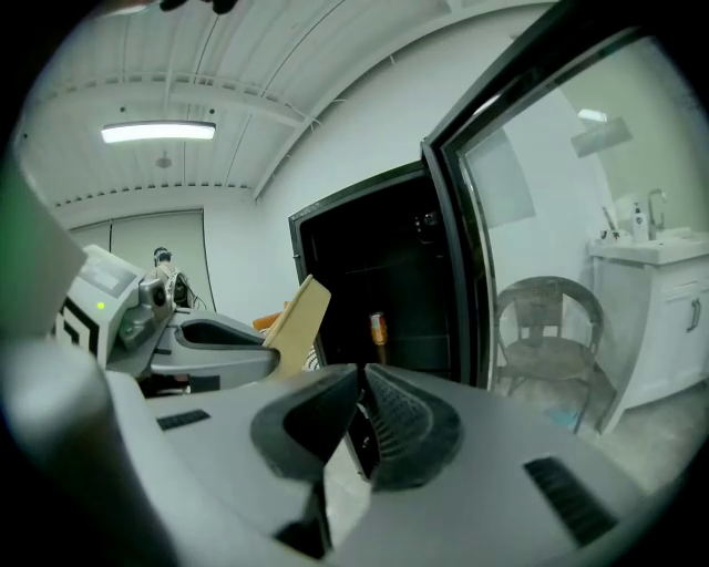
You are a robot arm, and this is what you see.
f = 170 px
Could you estimate how far the surface at [279, 269] is from the camera?
246.5 cm

Give a pixel on any container, and its distance along the optical axis in cm.
[296, 316], 17.3 cm

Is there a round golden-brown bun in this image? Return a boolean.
false

